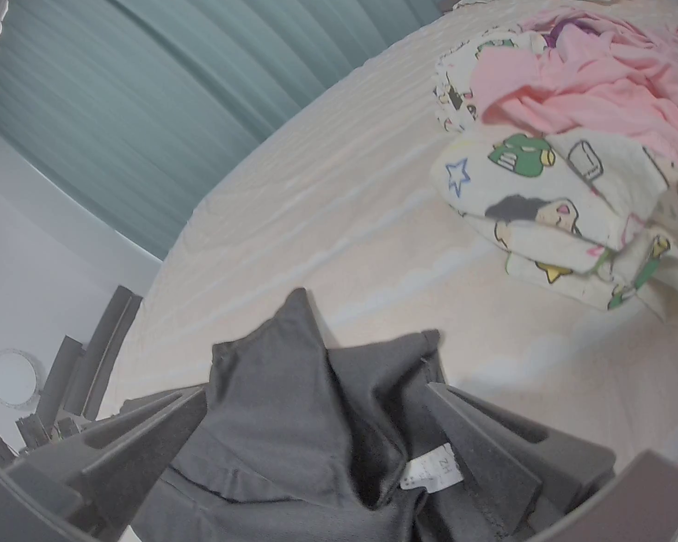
farthest of the surface at (381, 59) and the surface at (214, 113): the surface at (214, 113)
the surface at (250, 170) to the surface at (106, 372) dist: 2041 mm
the surface at (487, 86) z distance from camera: 137 mm
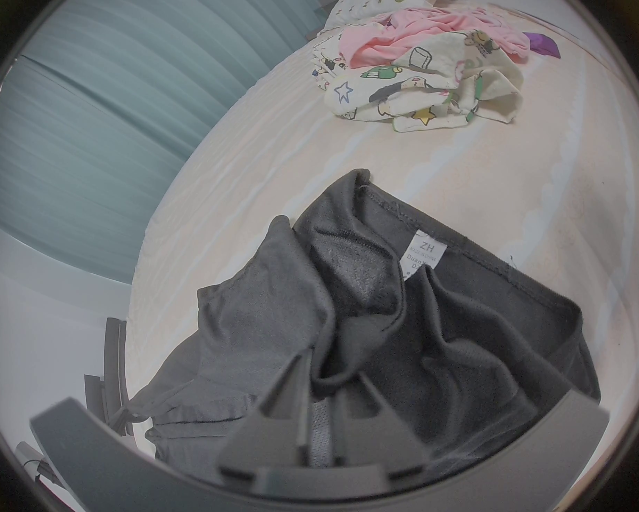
farthest of the surface at (230, 254) and the surface at (357, 188): the surface at (230, 254)
the surface at (230, 254) to the surface at (360, 309) dist: 158 mm
the surface at (247, 313) z distance from camera: 160 mm
